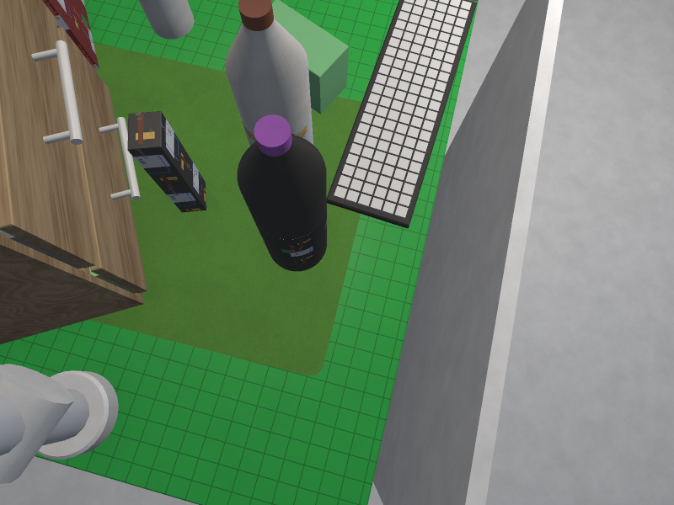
Compared with the keyboard at <402, 110>, is the bottle at <286, 194> closer to the camera? Yes or no?
yes
Verify: point <560, 165> has smaller depth from the camera than the box at <166, 160>. Yes or no?
no
What's the camera depth reading for point <285, 100> in millimetres?
475
what depth is point <97, 307> at
Give it in millimetres.
589
What's the distance from my viewpoint to point <660, 231> in millimetres?
1347
